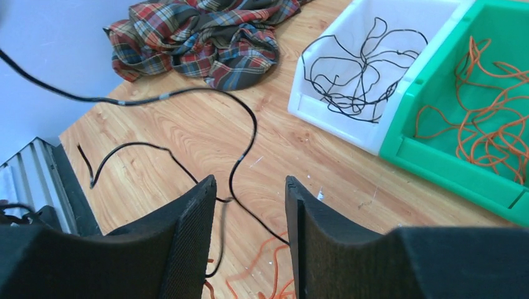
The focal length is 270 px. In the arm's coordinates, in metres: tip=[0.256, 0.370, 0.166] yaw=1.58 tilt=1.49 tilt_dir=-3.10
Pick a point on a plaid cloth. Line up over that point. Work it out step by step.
Plaid cloth: at (206, 37)
Going straight down, the gripper lands at: (303, 251)
Gap right in the picture ≈ -0.118 m
Gap up in the picture ≈ 0.324 m
Picture right, in the arm's axes = (cos(yaw), sin(yaw)) = (cos(1.58), sin(1.58)) = (-0.009, 1.000)
Picture up, in the arm's axes = (-sin(yaw), cos(yaw)) = (-1.000, -0.009)
Move = gap right * picture right + gap up * picture up = -0.118 * (-0.009, 1.000) + 0.324 * (-1.000, -0.009) = (-0.323, -0.121) m
Target = tip + move = (0.256, 0.370) + (-0.323, -0.121) = (-0.067, 0.249) m
Length of the move = sqrt((-0.323)^2 + (-0.121)^2) = 0.345 m
Lined up to begin with (within 0.02 m)? 0.345 >= 0.02, so no
